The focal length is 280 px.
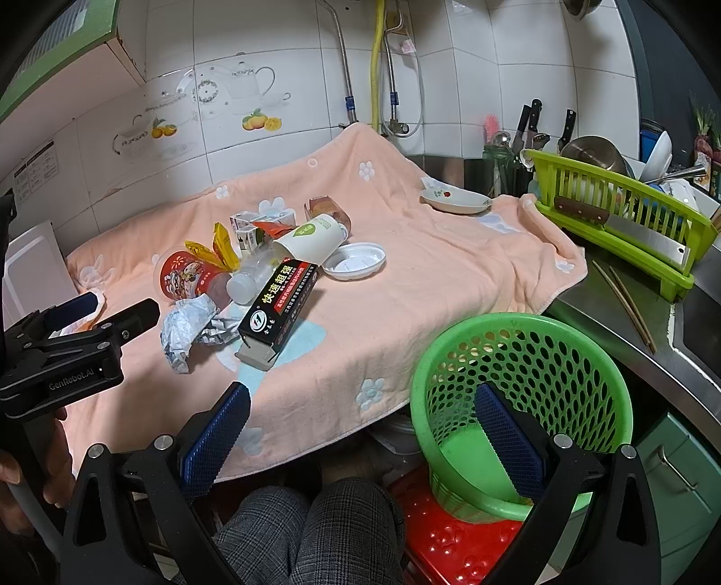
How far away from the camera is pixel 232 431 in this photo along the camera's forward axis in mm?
88

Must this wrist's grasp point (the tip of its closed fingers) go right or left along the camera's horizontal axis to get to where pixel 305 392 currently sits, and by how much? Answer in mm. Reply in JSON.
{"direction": "left", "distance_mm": 52}

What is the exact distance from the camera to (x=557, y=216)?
42.5 centimetres

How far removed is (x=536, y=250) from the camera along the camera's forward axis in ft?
1.325

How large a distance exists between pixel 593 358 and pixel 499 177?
1.939ft

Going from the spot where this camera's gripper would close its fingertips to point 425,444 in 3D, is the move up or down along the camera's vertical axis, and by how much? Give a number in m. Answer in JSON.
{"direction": "down", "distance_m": 0.083}

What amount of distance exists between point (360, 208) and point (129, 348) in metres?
0.545

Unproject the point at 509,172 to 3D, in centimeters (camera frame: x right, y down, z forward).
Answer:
(42.2, -37.8, 62.9)

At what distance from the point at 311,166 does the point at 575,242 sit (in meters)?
0.642

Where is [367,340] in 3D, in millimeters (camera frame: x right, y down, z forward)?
(8, 35, 282)

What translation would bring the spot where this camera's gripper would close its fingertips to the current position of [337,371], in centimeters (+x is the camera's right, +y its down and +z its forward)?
(-2.2, 2.6, 13.4)

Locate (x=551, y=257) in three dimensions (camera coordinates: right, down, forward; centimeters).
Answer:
(31.1, -7.9, 36.7)

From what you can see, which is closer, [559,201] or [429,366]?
[429,366]

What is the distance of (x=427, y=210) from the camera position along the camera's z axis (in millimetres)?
571

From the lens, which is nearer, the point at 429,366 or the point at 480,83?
the point at 429,366

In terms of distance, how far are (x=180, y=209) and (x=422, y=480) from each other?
0.746m

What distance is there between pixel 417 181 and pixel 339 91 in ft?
1.096

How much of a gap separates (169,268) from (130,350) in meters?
0.133

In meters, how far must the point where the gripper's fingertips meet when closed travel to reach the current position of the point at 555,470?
0.095

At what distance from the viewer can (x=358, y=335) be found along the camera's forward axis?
0.943ft

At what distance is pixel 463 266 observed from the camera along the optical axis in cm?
37.7

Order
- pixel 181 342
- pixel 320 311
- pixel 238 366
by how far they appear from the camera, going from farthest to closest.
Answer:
1. pixel 320 311
2. pixel 238 366
3. pixel 181 342

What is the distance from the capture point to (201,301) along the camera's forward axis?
0.262 metres

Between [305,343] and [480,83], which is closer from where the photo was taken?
[305,343]

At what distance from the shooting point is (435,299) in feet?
1.061

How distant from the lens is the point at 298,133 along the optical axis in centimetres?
59.4

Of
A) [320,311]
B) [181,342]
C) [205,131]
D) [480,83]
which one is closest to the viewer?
[181,342]
